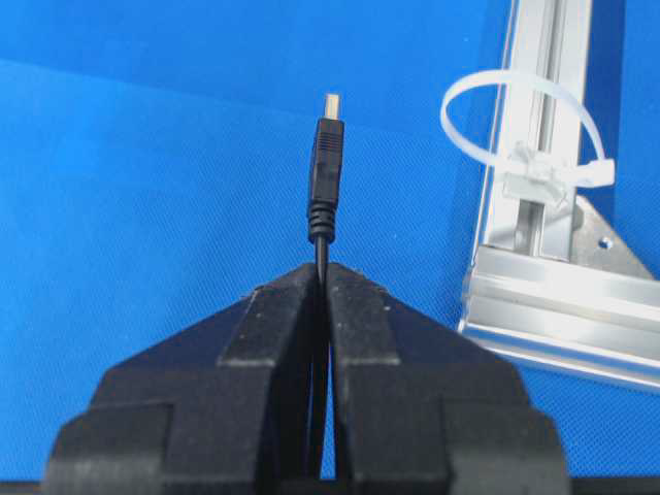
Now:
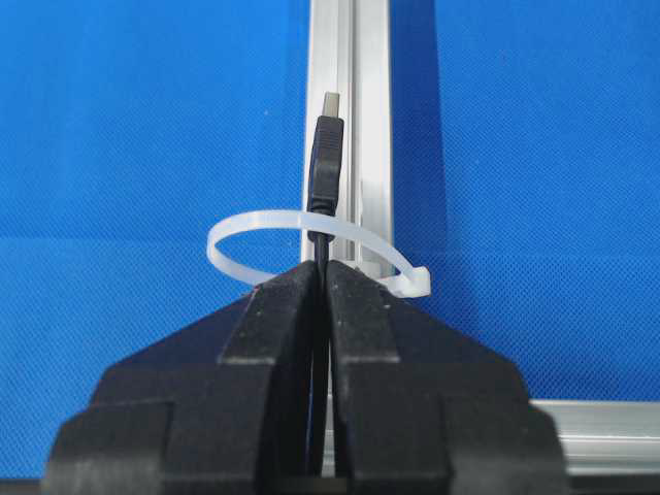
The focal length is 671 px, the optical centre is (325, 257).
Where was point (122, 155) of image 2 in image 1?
[334, 43]
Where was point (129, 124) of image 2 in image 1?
[342, 19]
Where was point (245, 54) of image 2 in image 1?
out of view
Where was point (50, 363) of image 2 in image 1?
[258, 198]
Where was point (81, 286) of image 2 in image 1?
[290, 142]
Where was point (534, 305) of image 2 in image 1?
out of view
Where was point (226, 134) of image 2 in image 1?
[426, 39]
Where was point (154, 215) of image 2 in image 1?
[356, 95]
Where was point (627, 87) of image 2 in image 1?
out of view
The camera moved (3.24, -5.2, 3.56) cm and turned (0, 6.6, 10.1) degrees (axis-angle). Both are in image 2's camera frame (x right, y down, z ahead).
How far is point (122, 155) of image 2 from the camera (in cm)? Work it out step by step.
Same point in image 1: (334, 43)
Lens distortion: small
Without the rotation = (334, 43) rotated by (0, -6.6, -10.1) degrees = (219, 50)
Parallax in y = 50 - 155 = -105 px
Pixels from centre = 50 - 257 = -207 px
Depth = (focal length * move down - pixels from centre * move ahead) / parallax = (671 * (-5.2) - (-207) * 3.56) / (-105) = (-3489.2 - (-736.92)) / (-105) = -2752.28 / (-105) = 26.2 cm
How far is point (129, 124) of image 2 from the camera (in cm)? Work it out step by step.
Same point in image 1: (342, 19)
Lens distortion: small
Without the rotation = (342, 19) rotated by (0, -6.6, -10.1) degrees = (223, 25)
Parallax in y = 25 - 124 = -99 px
Pixels from centre = 25 - 257 = -232 px
Depth = (focal length * move down - pixels from centre * move ahead) / parallax = (671 * (-5.2) - (-232) * 3.56) / (-99) = (-3489.2 - (-825.92)) / (-99) = -2663.28 / (-99) = 26.9 cm
